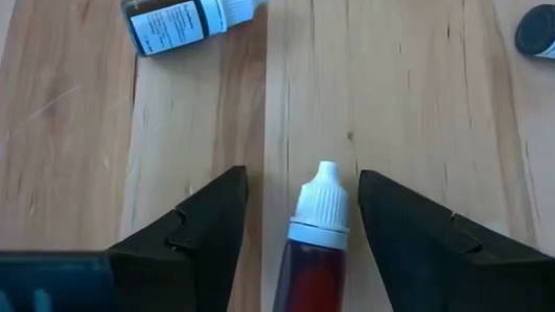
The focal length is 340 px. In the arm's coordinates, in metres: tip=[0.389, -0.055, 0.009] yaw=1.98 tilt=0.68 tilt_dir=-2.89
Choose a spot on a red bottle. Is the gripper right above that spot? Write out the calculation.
Red bottle: at (313, 239)
Spot straight below the gripper: (309, 186)
Error right in the picture ~ 0.000 m
Error up in the picture ~ -0.017 m
Picture right, in the arm's axes = (cos(yaw), sin(yaw)) = (cos(1.98), sin(1.98)) = (-0.398, 0.917)
Picture up, in the arm's axes = (-sin(yaw), cos(yaw)) = (-0.917, -0.398)
Move = error right * picture right + error up * picture up = 0.000 * (-0.398, 0.917) + (-0.017) * (-0.917, -0.398) = (0.016, 0.007) m
New position = tip + move = (0.389, -0.055) + (0.016, 0.007) = (0.405, -0.048) m
Length of the move = sqrt(0.016**2 + 0.007**2) = 0.017 m
Lined up (within 0.02 m)? 0.017 < 0.02, so yes
